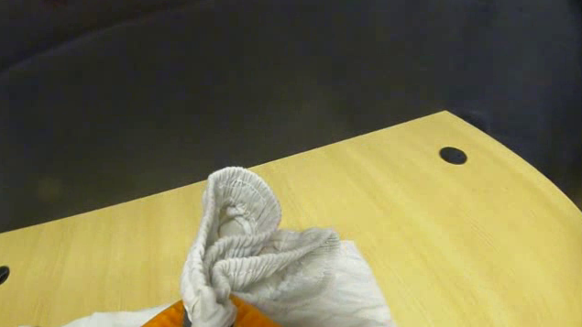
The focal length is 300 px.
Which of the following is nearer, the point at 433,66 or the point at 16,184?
the point at 16,184

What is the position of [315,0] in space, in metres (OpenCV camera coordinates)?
(0.056, -0.270, 0.376)

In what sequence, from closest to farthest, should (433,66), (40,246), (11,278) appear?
(11,278)
(40,246)
(433,66)

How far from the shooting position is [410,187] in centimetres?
50.9

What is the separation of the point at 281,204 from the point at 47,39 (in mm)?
465

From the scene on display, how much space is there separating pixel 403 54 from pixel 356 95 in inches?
5.47

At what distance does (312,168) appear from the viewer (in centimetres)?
57.3

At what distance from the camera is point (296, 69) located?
1.473 feet

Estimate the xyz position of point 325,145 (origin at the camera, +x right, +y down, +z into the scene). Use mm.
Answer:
(74, -43, 612)

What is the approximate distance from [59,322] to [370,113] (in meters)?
0.692

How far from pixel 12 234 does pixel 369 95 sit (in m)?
0.839

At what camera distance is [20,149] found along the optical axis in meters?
0.330

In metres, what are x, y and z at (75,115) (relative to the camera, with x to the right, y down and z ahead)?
(-0.315, -0.087, 0.347)

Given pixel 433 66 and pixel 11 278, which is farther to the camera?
pixel 433 66

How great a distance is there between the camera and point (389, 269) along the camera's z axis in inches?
14.32

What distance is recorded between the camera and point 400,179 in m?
0.527

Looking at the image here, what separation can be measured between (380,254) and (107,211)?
504 millimetres

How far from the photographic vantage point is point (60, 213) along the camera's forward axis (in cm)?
45.7

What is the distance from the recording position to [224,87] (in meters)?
0.423

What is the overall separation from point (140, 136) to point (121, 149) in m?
0.047

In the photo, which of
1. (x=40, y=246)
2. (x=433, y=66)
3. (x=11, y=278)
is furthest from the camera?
(x=433, y=66)

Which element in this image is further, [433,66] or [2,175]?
[433,66]

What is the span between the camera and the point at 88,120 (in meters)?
0.362
